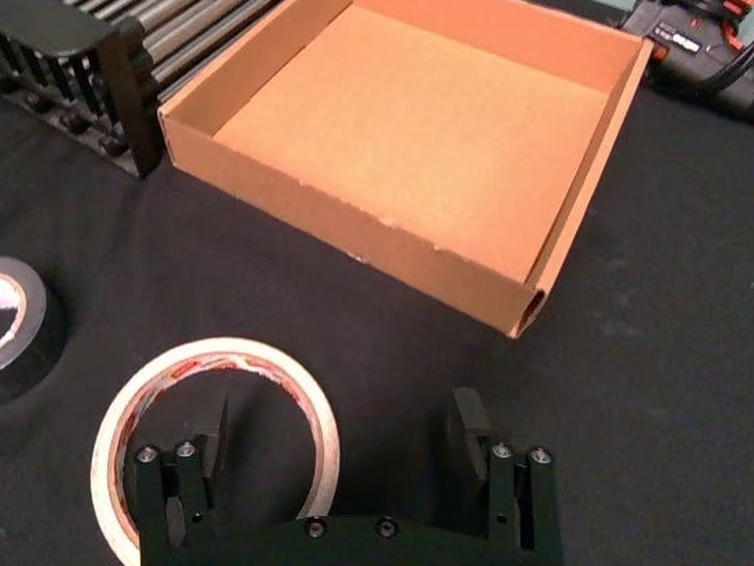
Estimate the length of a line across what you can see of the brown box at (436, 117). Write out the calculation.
Real span ≈ 20.0 cm
Opposite edges: (255, 27), (591, 195)
Span in pixels = √((591 - 255)² + (195 - 27)²) = 376 px
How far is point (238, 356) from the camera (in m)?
0.232
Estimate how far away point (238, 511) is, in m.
0.199
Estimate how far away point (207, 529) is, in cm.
13.6
